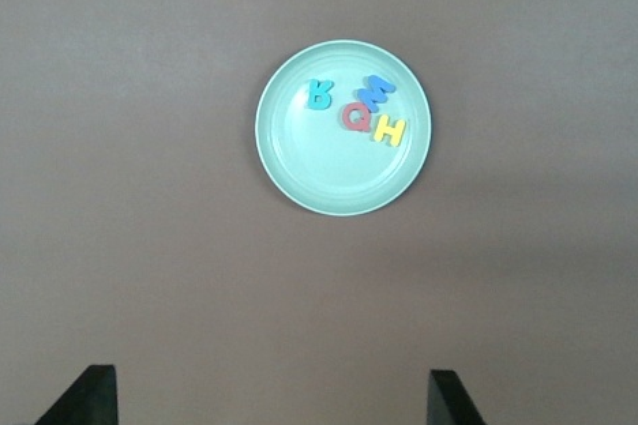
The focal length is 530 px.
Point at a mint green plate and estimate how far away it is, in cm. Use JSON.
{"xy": [327, 166], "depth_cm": 63.1}
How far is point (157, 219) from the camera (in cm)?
65.4
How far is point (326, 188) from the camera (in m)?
0.63
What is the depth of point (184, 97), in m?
0.63
